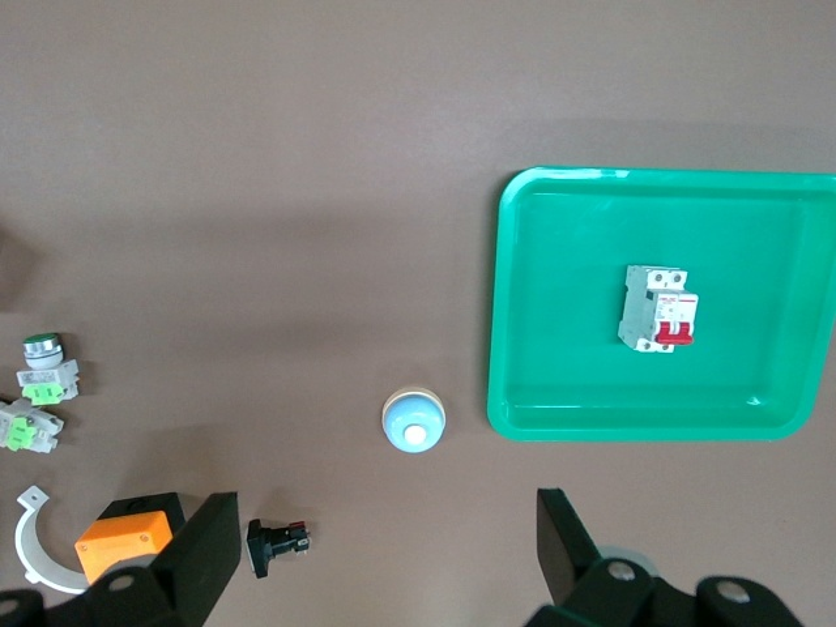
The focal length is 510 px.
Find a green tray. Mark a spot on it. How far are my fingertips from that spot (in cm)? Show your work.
Where the fingertips would meet: pixel (387, 499), depth ≈ 16.4 cm
Green tray: pixel (750, 234), depth ≈ 48.6 cm
Forward = object depth − fingertip depth = 48.6 − 16.4 = 32.2 cm
Right of the fingertips ≈ 33.0 cm
Down from the fingertips ≈ -13.8 cm
Total distance = √(forward² + right² + down²) = √(32.2² + 33.0² + (-13.8)²) = 48.1 cm
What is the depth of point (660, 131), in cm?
45.8
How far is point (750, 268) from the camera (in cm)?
49.5
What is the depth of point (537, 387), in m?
0.519
